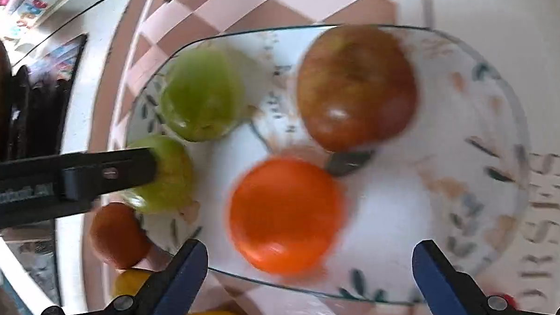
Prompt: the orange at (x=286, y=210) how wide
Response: 2.2 in.

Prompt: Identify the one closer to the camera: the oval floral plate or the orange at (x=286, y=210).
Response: The orange.

